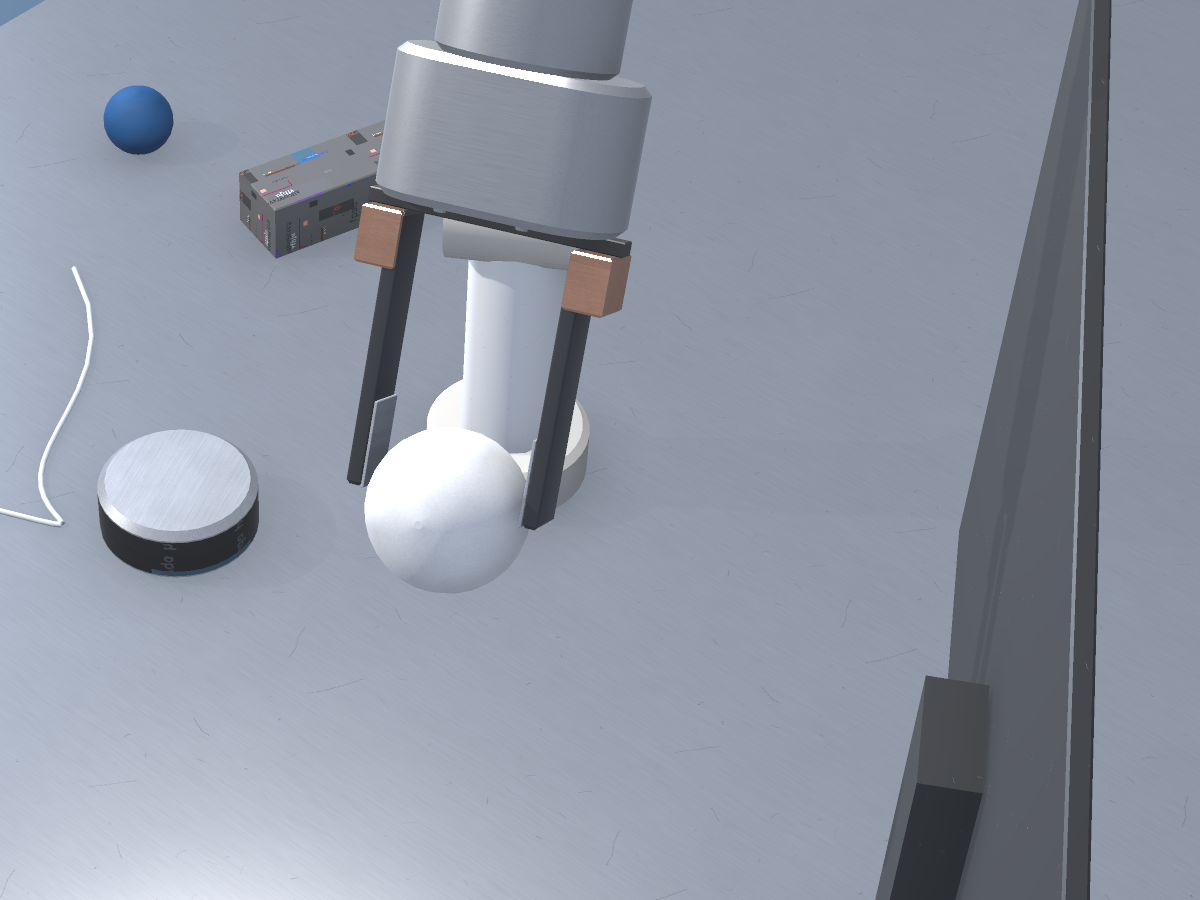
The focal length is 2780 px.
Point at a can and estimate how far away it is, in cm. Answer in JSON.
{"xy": [178, 503], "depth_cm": 147.0}
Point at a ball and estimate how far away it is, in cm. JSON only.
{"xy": [446, 510], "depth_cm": 108.2}
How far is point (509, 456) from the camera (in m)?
1.111
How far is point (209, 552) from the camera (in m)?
1.468
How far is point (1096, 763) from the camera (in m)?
1.430
